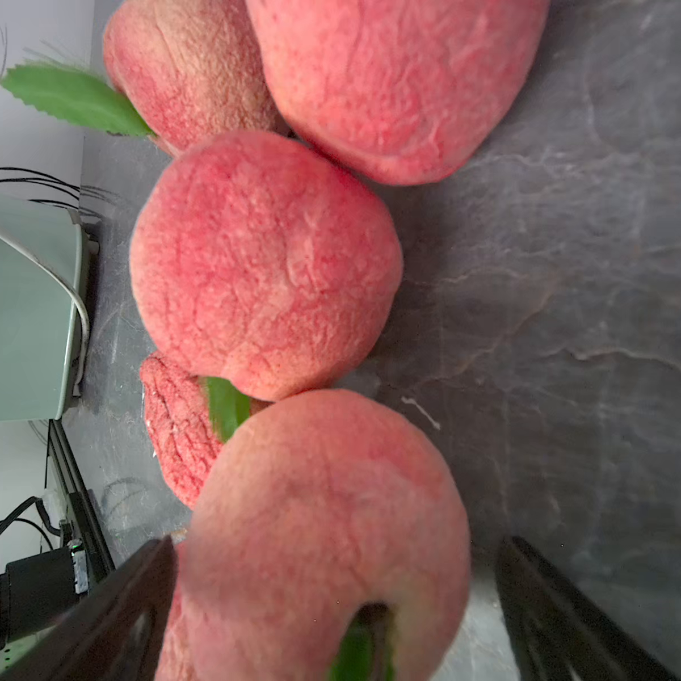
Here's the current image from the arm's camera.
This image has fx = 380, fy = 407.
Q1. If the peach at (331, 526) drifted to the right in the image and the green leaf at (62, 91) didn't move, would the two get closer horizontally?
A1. no

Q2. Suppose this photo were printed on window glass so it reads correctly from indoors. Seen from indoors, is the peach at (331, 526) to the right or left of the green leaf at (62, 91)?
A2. right

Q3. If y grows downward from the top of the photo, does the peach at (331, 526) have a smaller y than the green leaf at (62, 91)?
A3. no

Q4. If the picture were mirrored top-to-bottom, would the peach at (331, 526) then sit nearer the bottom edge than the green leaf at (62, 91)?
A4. no

